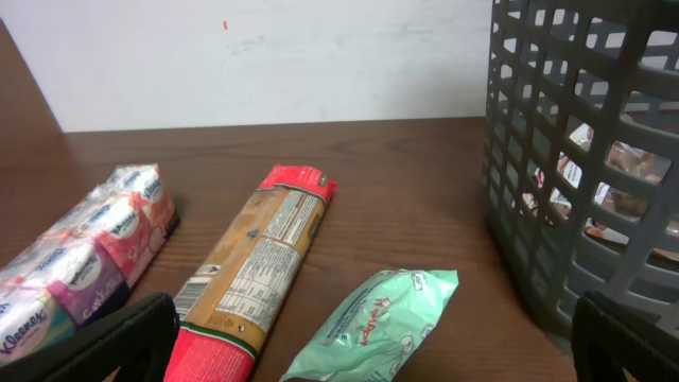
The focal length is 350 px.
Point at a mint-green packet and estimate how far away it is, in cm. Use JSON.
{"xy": [380, 324], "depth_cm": 22.4}
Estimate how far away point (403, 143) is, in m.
0.531
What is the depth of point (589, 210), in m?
0.177
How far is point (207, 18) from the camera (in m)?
0.528
